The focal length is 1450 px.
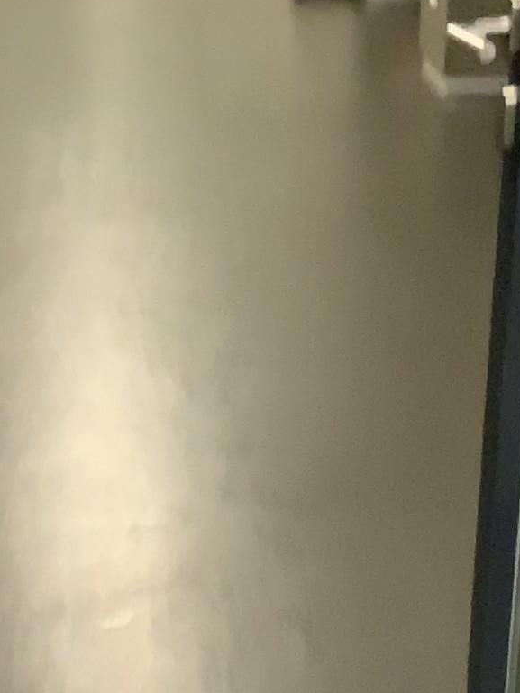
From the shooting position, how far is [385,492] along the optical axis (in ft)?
9.24

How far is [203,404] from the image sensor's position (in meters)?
3.21

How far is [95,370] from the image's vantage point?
133 inches

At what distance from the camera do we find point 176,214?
443 centimetres

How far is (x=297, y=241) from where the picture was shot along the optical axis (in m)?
4.18

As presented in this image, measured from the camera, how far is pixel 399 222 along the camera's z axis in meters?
4.33

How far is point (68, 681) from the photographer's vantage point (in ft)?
7.47
